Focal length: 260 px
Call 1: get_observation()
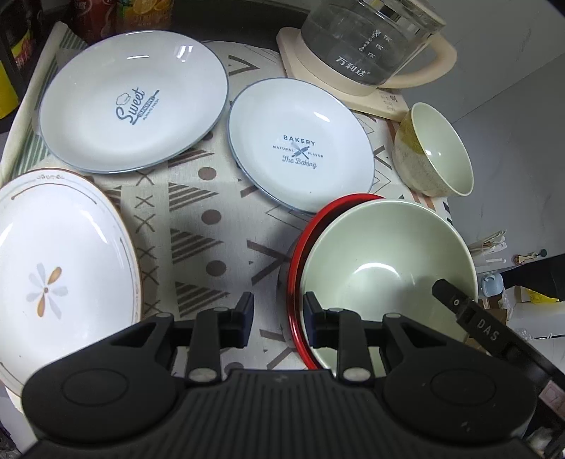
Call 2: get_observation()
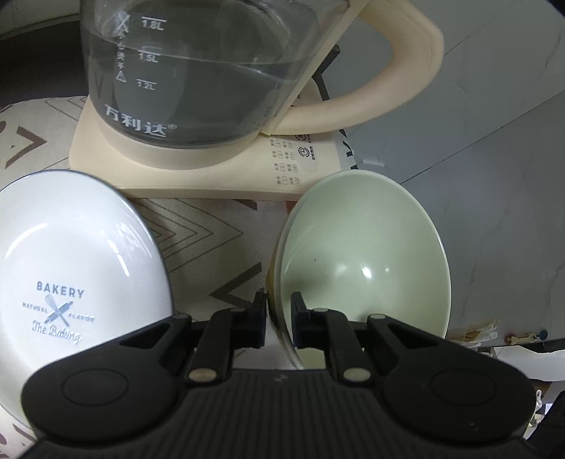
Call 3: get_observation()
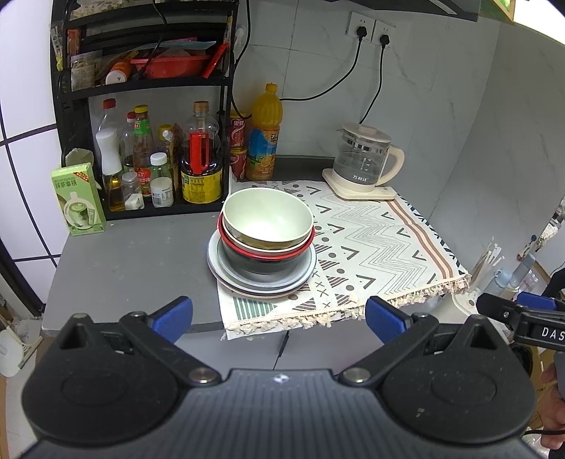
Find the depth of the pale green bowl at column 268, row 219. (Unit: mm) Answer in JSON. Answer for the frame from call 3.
{"result_mm": 509}
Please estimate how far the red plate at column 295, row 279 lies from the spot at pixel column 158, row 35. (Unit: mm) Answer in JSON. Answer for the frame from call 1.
{"result_mm": 315}
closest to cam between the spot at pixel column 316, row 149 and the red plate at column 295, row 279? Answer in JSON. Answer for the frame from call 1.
{"result": "red plate at column 295, row 279"}
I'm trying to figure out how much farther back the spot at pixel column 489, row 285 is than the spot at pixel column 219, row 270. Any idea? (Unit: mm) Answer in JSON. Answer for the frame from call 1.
{"result_mm": 340}
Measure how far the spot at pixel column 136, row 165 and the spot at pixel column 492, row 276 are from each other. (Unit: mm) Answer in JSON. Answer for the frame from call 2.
{"result_mm": 815}
